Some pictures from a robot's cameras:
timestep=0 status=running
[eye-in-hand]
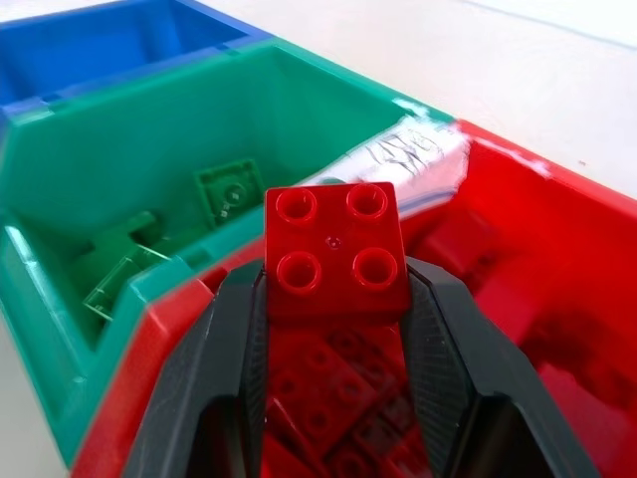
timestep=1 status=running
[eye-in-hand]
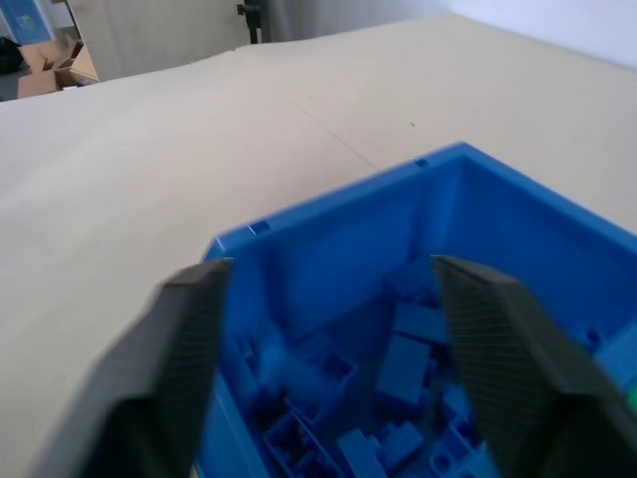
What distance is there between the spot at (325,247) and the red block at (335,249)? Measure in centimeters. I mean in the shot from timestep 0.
0.2 centimetres
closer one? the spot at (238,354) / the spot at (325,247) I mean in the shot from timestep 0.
the spot at (238,354)
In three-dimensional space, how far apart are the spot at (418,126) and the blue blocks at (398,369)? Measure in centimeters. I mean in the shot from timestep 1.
31.4 centimetres
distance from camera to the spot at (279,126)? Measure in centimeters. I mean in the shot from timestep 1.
45.3 centimetres
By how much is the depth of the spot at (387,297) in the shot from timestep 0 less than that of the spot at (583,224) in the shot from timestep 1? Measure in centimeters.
9.0 centimetres
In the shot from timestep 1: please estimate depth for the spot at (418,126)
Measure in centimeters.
42.9 centimetres
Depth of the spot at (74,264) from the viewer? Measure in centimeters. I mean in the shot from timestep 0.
18.8 centimetres
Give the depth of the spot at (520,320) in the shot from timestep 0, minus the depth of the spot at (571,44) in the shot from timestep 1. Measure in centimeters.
-47.5 centimetres
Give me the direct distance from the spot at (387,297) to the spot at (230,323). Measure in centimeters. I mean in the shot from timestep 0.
3.5 centimetres
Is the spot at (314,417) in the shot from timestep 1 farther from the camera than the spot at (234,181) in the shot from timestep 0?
nope
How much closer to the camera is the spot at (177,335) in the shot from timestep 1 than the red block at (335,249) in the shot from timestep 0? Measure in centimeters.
2.4 centimetres
